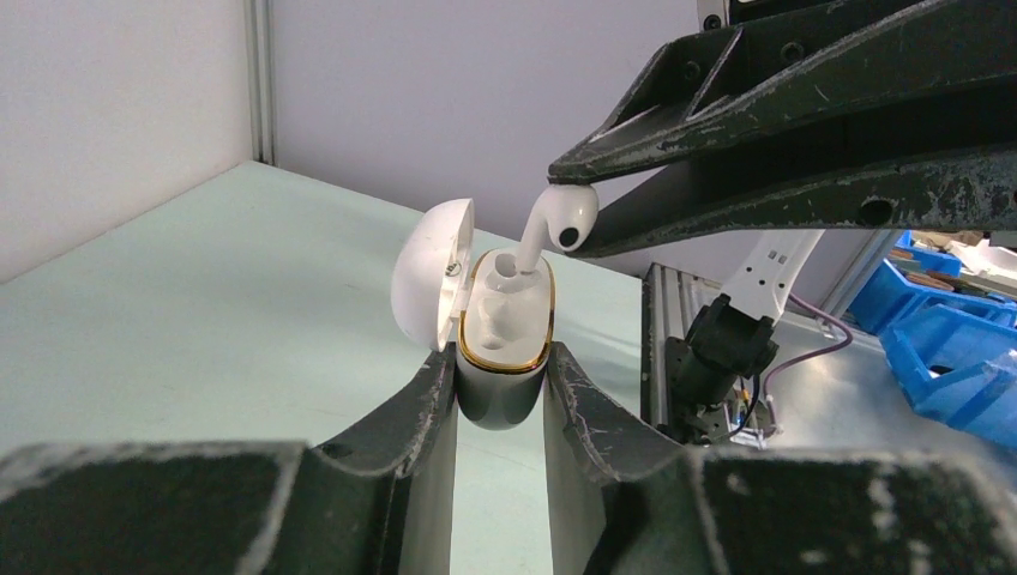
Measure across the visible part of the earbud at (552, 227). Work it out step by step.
Actual size: about 1.5 cm
Opposite edges: (528, 219), (584, 239)
Size in the image = sqrt((584 - 528)^2 + (239 - 219)^2) = 59 px
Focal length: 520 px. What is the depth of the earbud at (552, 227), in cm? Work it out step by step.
Depth = focal length * actual size / size in the image = 520 * 1.5 / 59 = 13.2 cm
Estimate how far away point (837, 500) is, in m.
0.03
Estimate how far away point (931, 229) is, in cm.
13.5
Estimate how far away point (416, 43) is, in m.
0.80
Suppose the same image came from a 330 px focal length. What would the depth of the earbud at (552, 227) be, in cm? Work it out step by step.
Depth = focal length * actual size / size in the image = 330 * 1.5 / 59 = 8.4 cm
